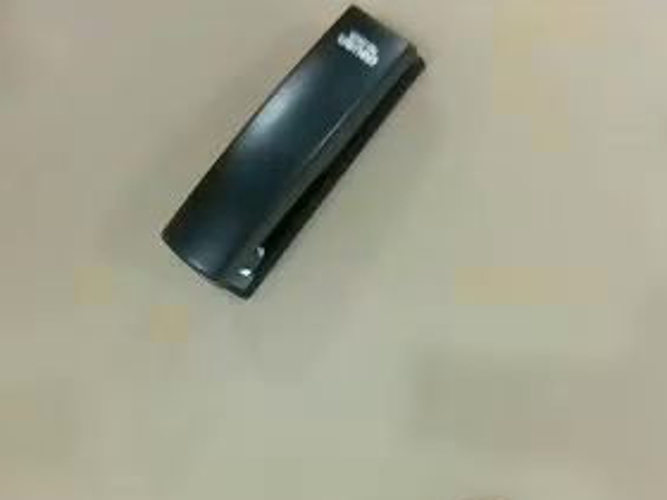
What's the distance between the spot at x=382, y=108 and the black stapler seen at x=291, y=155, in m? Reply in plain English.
Straight line: 0.046 m.
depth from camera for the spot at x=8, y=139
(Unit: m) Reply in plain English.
Looks like 0.366 m.
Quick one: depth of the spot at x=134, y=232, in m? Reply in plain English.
The spot at x=134, y=232 sits about 0.355 m away.
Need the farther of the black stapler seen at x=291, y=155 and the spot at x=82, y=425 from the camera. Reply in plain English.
The spot at x=82, y=425, by depth.
